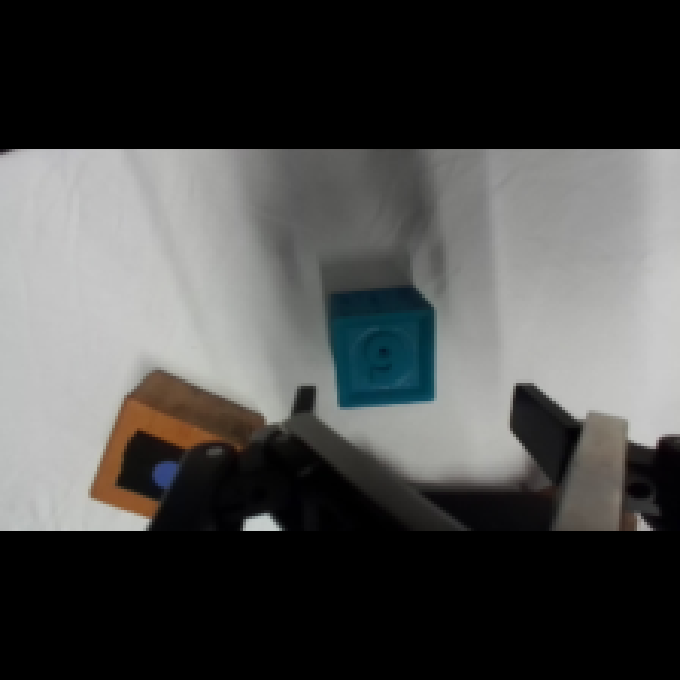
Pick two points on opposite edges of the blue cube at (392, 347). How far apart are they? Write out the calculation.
Real size ~ 5.6 cm
Endpoints: (332, 347), (432, 347)
Size in the image = 432 - 332 = 100 px
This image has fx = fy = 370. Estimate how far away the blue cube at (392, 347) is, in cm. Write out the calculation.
Distance from the camera = focal length * real size / size in the image = 370 * 5.6 / 100 = 20.7 cm
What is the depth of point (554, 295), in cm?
24.3
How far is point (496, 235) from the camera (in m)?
0.230
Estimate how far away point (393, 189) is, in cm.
22.1
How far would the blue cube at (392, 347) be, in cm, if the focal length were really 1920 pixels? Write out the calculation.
Distance from the camera = focal length * real size / size in the image = 1920 * 5.6 / 100 = 107.5 cm
